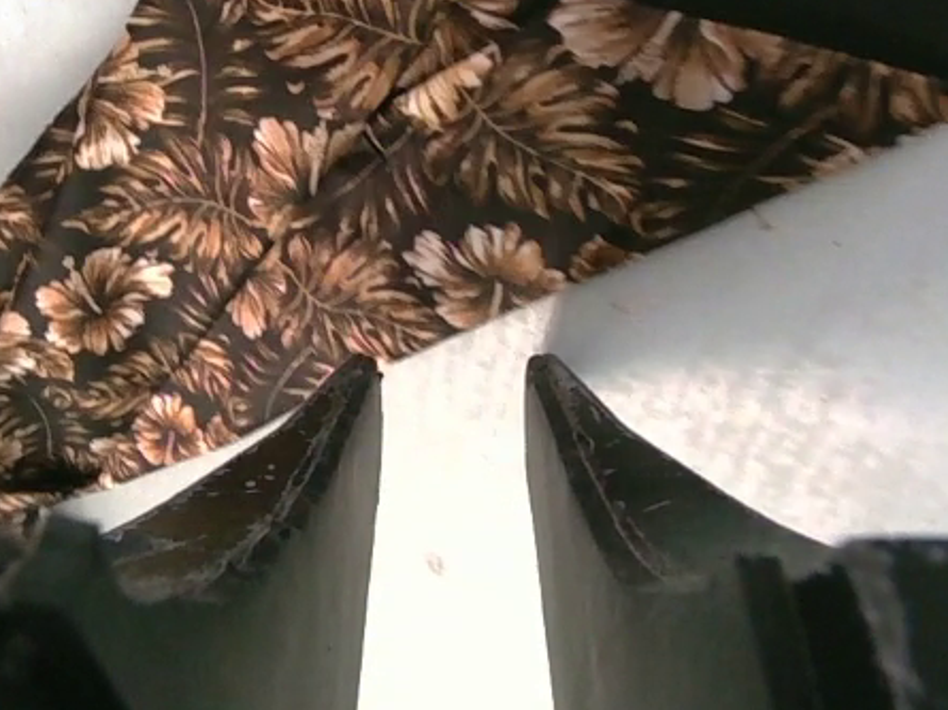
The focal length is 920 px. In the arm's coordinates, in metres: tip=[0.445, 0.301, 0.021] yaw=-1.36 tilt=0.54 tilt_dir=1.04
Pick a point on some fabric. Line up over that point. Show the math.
Fabric: at (390, 128)
Where the gripper would land: (472, 337)
Error right in the image ≈ -0.009 m
Error up in the image ≈ 0.040 m
Image right, in the arm's axes = (cos(yaw), sin(yaw)) = (cos(-1.36), sin(-1.36)) = (0.209, -0.978)
Image up, in the arm's axes = (-sin(yaw), cos(yaw)) = (0.978, 0.209)
Move = error right × image right + error up × image up = -0.009 × (0.209, -0.978) + 0.040 × (0.978, 0.209) = (0.037, 0.017) m
New position = tip + move = (0.445, 0.301) + (0.037, 0.017) = (0.482, 0.318) m
Distance to move = √(0.037² + 0.017²) = 0.041 m
Lined up to begin with (within 0.02 m)? 0.041 ≥ 0.02, so no
